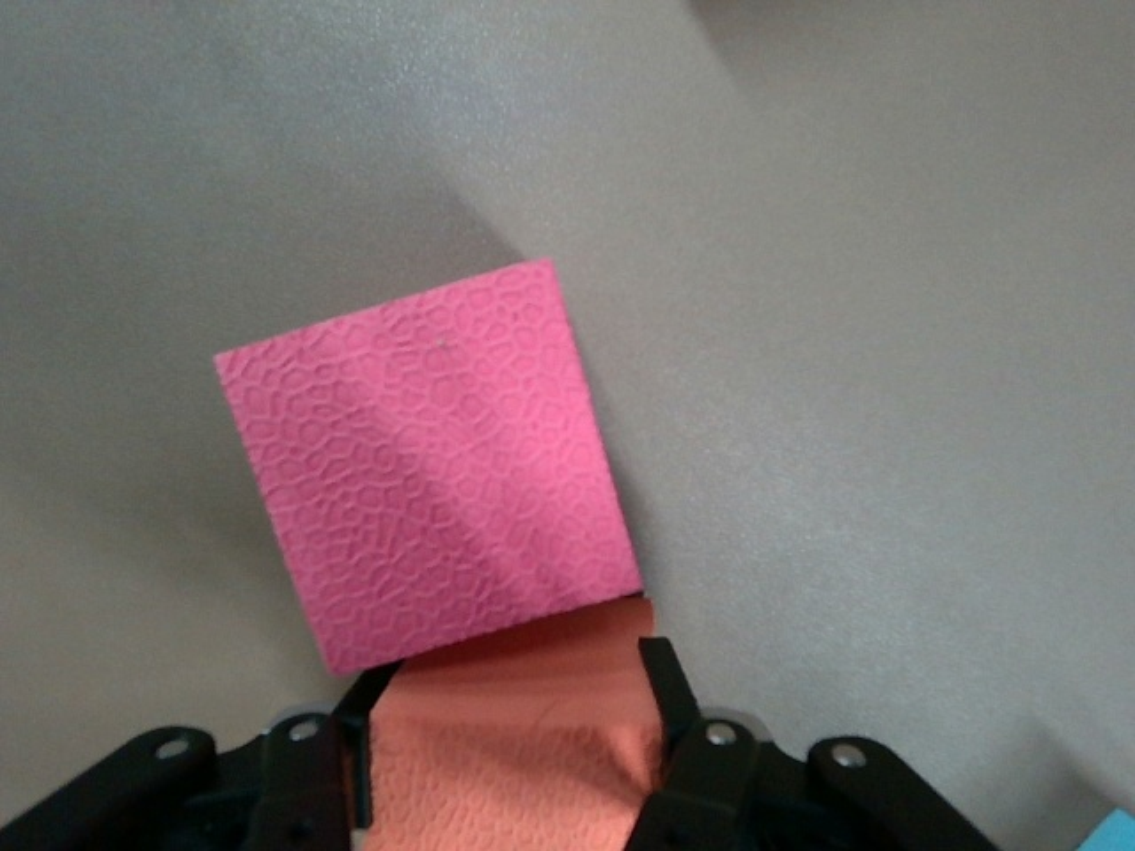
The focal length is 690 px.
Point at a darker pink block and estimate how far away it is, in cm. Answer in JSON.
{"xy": [431, 465], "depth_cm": 11.6}
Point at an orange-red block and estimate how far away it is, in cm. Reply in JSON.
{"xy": [515, 754], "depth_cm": 11.7}
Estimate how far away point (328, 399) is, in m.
0.11
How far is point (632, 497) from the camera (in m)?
0.18
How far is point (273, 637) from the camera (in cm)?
18.2
